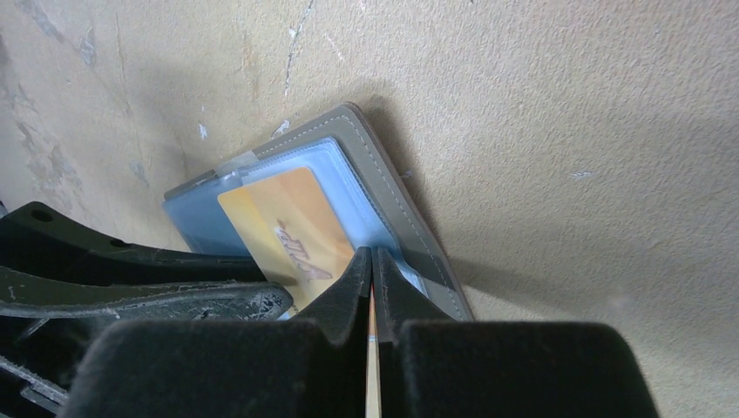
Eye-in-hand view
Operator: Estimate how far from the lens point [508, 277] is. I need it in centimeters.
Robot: Estimated at 13 centimeters.
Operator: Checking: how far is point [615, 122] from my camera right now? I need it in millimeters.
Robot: Estimated at 92 millimeters.
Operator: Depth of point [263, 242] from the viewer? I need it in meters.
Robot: 0.17 meters, roughly.
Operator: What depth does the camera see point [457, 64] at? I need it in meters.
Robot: Depth: 0.11 meters.
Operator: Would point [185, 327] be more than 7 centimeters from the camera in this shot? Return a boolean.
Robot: False
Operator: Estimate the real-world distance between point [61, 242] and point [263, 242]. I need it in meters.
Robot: 0.08 meters
